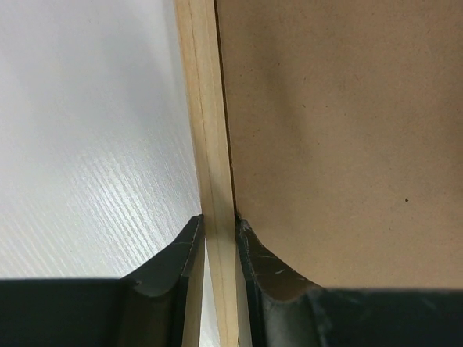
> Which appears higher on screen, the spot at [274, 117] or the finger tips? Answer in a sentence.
The spot at [274, 117] is higher in the image.
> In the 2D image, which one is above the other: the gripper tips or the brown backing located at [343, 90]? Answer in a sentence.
In the 2D image, the brown backing located at [343, 90] is above the gripper tips.
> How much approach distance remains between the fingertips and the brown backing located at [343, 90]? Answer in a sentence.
Along the gripper's pointing direction, the brown backing located at [343, 90] lies ahead of the fingertips by 1.3 inches.
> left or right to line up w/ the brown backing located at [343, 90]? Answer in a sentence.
For alignment with the brown backing located at [343, 90], the direction of travel is right.
